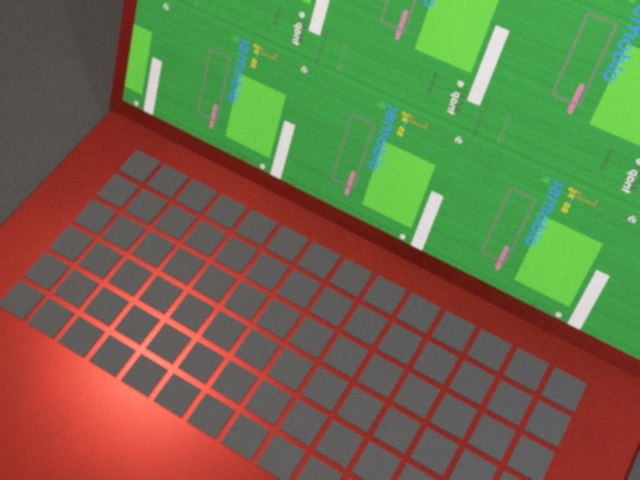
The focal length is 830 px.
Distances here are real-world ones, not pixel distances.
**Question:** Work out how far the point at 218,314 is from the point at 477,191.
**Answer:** Roughly 13.8 cm.

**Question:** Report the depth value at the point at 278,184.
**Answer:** 44.0 cm or so.

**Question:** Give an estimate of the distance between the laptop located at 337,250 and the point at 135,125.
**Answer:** Estimated: 13.9 cm.

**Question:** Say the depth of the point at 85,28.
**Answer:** Looks like 52.3 cm.

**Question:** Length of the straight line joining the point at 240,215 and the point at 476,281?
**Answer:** About 12.6 cm, straight-line.

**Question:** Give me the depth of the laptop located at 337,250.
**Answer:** The depth is 42.5 cm.

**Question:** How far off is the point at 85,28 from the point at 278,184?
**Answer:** roughly 18.3 cm

